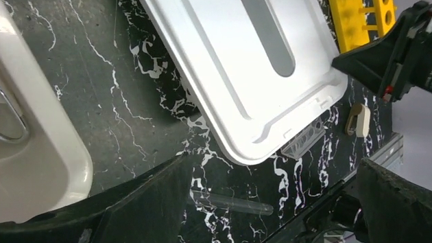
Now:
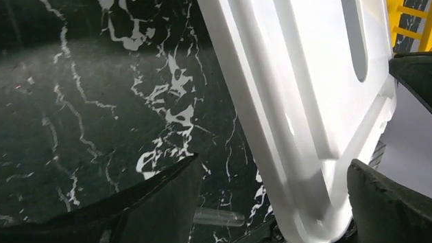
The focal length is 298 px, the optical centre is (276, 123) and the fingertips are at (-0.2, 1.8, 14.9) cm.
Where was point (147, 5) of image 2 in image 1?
[159, 48]
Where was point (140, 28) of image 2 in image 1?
[158, 63]
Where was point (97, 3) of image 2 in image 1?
[129, 52]
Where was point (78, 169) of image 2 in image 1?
[135, 166]
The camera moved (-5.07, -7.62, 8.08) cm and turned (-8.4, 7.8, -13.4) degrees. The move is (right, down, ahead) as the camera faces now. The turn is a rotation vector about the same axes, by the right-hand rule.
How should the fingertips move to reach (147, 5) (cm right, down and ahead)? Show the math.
Match in image 1: (159, 48)
Lens distortion: small
Corrected for the turn = (159, 48) rotated by (8.4, -7.8, 13.4) degrees = (130, -41)
Disparity in y = -41 - 5 = -46 px
Pixels from centre = -41 - 123 = -164 px
Depth = (focal length · move down - pixels from centre · move ahead) / disparity = (298 · (-7.62) - (-164) · 8.08) / (-46) = (-2270.76 - (-1325.12)) / (-46) = -945.64 / (-46) = 20.6 cm
Right of the camera ≈ -9.1 cm
Down from the camera ≈ -8.2 cm
From the fingertips = (right, down, depth) - fingertips = (-9.1, -8.2, 20.6) - (-0.2, 1.8, 14.9) = (-8.9, -10.0, 5.7) cm
Is that point where the fingertips would close? no
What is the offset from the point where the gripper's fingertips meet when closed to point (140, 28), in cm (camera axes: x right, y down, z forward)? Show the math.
Match in image 1: (158, 63)
Lens distortion: small
Corrected for the turn = (158, 63) rotated by (8.4, -7.8, 13.4) degrees = (126, -24)
Disparity in y = -24 - 28 = -52 px
Pixels from centre = -24 - 123 = -147 px
Depth = (focal length · move down - pixels from centre · move ahead) / disparity = (298 · (-7.62) - (-147) · 8.08) / (-52) = (-2270.76 - (-1187.76)) / (-52) = -1083 / (-52) = 20.8 cm
Right of the camera = (x - centre x) · depth / focal length = (140 - 276) · 20.8 / 298 = -9.5 cm
Down from the camera = (y - centre y) · depth / focal length = (28 - 123) · 20.8 / 298 = -6.6 cm
From the fingertips = (right, down, depth) - fingertips = (-9.5, -6.6, 20.8) - (-0.2, 1.8, 14.9) = (-9.3, -8.4, 5.9) cm
Is that point where the fingertips would close? no
